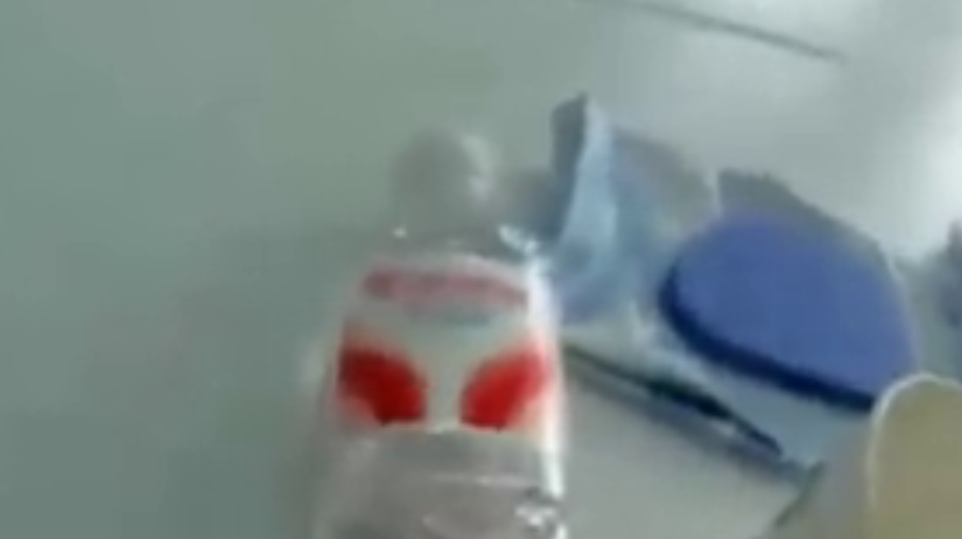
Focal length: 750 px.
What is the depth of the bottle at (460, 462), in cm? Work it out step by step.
Actual span ≈ 4.7 cm
Endpoints: (321, 457), (563, 467)
Span in the image = sqrt((563 - 321)^2 + (467 - 457)^2) = 242 px
Distance from the camera = focal length * actual span / span in the image = 750 * 4.7 / 242 = 14.6 cm
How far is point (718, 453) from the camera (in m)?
0.218
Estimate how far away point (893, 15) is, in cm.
59.2
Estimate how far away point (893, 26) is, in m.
0.569
